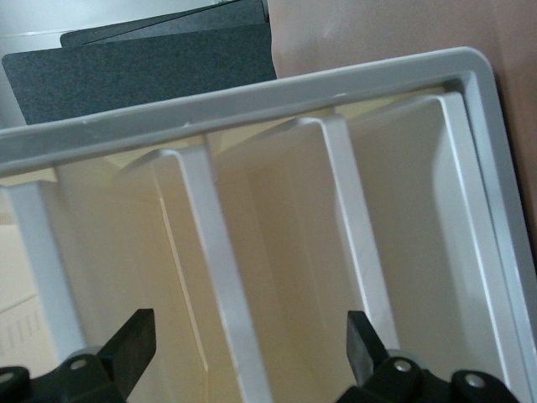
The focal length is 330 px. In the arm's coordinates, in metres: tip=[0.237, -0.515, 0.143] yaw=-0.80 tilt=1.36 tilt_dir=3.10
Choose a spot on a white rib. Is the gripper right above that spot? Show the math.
White rib: pixel (222, 278)
Spot straight below the gripper: (352, 296)
Error right in the image: about -0.013 m
Error up in the image: about 0.032 m
Image right, in the arm's axes = (cos(yaw), sin(yaw)) = (cos(-0.80), sin(-0.80)) = (0.697, -0.717)
Image up, in the arm's axes = (-sin(yaw), cos(yaw)) = (0.717, 0.697)
Move = error right * image right + error up * image up = -0.013 * (0.697, -0.717) + 0.032 * (0.717, 0.697) = (0.014, 0.032) m
Goal = tip + move = (0.237, -0.515) + (0.014, 0.032) = (0.251, -0.483) m
Distance to move = sqrt(0.014^2 + 0.032^2) = 0.035 m
Lined up (within 0.02 m)? 0.035 >= 0.02, so no
